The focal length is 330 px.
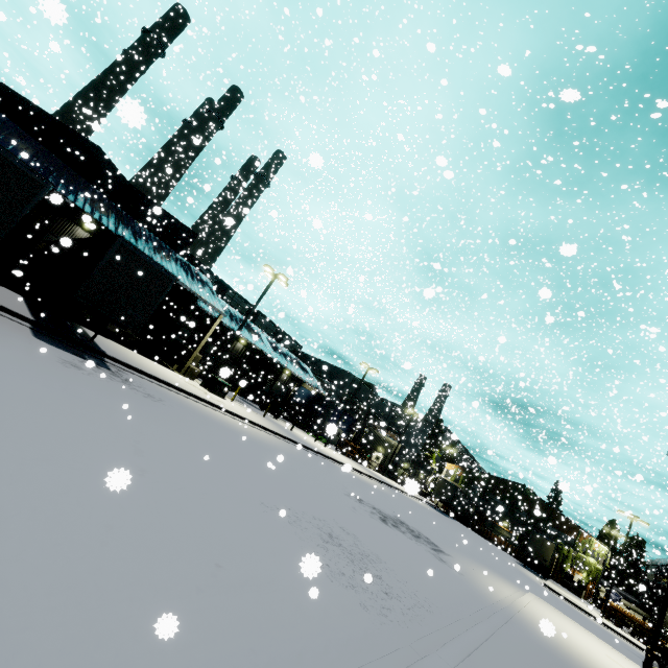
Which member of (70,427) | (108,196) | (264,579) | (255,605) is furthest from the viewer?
(108,196)

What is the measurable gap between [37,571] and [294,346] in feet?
166

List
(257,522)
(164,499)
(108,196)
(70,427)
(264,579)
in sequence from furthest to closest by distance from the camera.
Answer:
(108,196)
(257,522)
(70,427)
(164,499)
(264,579)

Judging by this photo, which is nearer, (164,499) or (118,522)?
(118,522)

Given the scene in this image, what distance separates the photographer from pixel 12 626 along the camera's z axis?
2666 millimetres

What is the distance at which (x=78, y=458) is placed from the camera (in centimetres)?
566

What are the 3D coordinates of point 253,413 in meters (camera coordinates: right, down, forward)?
(-6.29, 6.21, 25.97)

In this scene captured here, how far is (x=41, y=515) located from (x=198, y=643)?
2381mm

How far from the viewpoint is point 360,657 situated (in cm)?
492

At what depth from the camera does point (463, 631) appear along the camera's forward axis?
24.3 feet

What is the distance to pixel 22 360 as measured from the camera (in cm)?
866

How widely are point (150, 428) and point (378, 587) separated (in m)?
7.18

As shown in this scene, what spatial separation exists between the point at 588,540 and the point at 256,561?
204 feet

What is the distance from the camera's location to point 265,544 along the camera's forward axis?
6621mm

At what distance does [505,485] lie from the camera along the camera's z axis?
56.3 meters

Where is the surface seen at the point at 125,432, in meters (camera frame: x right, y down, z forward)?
(-5.00, 2.37, 8.02)

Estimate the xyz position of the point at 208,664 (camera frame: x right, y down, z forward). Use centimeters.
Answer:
(-127, 333, 337)

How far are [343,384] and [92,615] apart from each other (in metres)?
45.0

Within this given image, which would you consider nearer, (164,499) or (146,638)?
(146,638)

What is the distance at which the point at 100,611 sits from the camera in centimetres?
324

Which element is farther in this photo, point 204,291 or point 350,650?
point 204,291

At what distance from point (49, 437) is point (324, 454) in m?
23.8

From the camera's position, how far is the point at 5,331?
1027 cm
